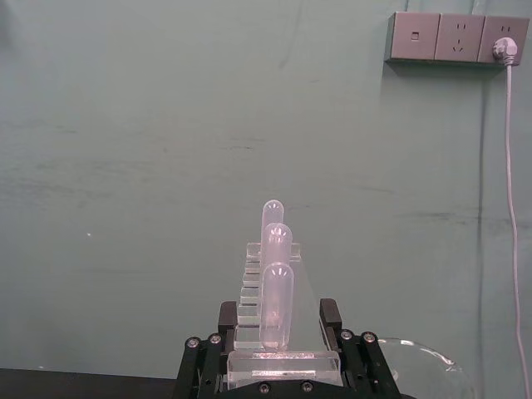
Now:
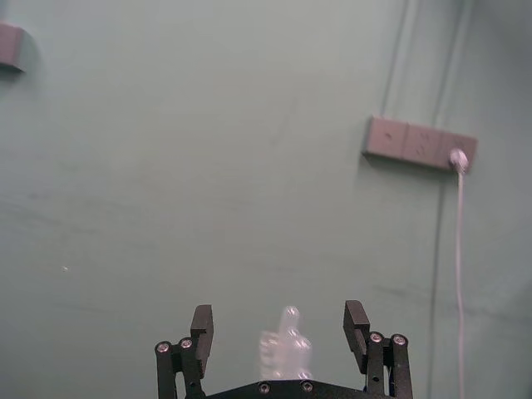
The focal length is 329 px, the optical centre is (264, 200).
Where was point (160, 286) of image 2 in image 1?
[184, 240]
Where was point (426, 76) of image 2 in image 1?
out of view
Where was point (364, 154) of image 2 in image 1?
[388, 61]
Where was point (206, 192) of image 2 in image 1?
[215, 133]
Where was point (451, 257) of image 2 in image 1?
[499, 168]
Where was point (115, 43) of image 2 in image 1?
out of view
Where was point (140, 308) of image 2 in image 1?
[167, 265]
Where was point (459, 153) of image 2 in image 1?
[506, 41]
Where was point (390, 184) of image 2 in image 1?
[422, 93]
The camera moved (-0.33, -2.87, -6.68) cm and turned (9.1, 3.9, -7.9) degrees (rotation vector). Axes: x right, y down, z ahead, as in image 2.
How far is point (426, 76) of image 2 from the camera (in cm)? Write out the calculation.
Same point in image 1: out of view, so can't triangulate
Depth ≈ 76.2 cm
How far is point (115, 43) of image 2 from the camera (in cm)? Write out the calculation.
Same point in image 1: out of view, so can't triangulate
Depth ≈ 74.2 cm
